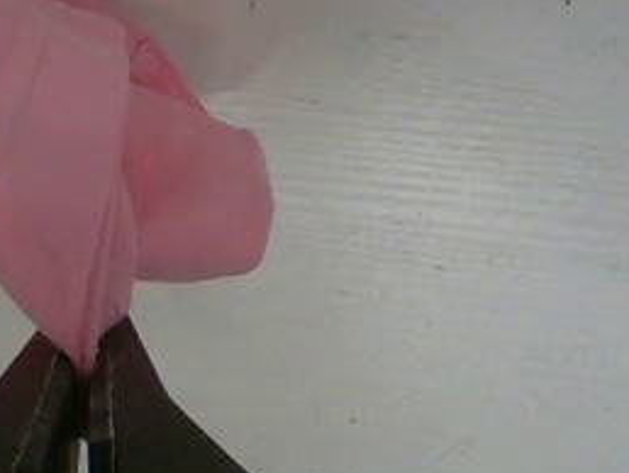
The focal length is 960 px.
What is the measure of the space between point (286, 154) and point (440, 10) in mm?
57

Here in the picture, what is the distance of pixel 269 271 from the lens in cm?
29.2

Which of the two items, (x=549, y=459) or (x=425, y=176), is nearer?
(x=425, y=176)

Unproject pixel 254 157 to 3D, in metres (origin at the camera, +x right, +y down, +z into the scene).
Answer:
(-0.018, -0.023, 0.277)

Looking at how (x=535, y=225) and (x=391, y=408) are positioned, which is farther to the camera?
(x=391, y=408)

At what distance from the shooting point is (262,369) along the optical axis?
0.31 meters

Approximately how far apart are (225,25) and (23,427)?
18.7cm

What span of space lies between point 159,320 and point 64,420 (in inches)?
7.95

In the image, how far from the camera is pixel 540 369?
307 mm

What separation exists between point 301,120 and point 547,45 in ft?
0.22

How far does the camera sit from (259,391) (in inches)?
12.16

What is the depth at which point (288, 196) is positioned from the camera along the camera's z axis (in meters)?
0.28

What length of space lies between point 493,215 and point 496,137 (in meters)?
0.02

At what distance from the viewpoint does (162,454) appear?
0.297 ft

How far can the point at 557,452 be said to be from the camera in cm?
31.9

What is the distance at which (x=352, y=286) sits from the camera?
0.29 meters

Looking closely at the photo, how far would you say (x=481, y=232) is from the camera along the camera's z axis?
0.29 meters

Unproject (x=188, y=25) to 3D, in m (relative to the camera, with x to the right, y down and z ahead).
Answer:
(-0.035, -0.058, 0.262)

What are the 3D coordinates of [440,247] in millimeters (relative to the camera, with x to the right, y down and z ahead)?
(35, 3, 291)

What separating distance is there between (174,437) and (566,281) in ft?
0.72
